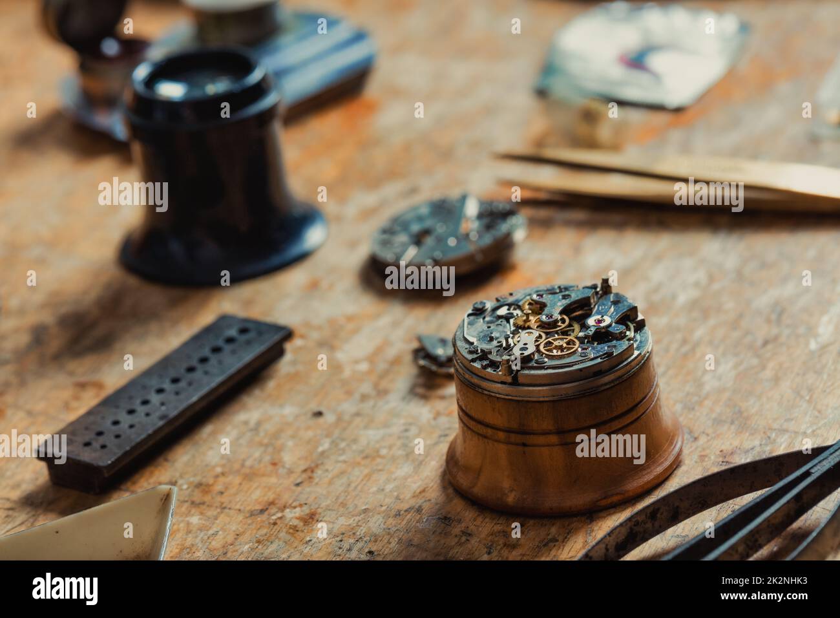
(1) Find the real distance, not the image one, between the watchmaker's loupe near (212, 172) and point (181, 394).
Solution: 5.1 cm
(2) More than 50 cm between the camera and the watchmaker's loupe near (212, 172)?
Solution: no
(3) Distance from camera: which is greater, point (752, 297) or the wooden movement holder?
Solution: point (752, 297)
